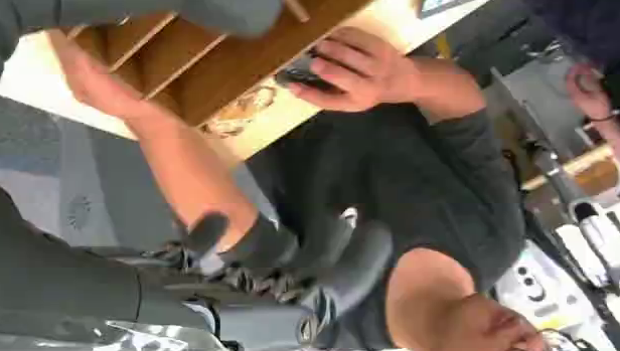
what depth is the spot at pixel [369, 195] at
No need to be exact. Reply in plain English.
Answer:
It's 73 centimetres away.
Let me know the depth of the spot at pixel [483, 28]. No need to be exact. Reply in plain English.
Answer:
208 centimetres from the camera.
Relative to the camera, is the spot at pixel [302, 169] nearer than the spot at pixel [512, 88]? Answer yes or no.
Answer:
yes
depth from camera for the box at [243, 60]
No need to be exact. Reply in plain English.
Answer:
It's 25 centimetres away.
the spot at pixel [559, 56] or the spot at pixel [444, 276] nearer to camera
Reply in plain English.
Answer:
The spot at pixel [444, 276].
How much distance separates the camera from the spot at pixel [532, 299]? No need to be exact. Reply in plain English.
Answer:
About 156 centimetres from the camera.
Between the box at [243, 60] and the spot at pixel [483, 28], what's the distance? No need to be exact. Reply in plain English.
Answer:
About 211 centimetres apart.
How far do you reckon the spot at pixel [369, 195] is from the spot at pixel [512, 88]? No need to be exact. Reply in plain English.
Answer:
Straight line: 211 centimetres.
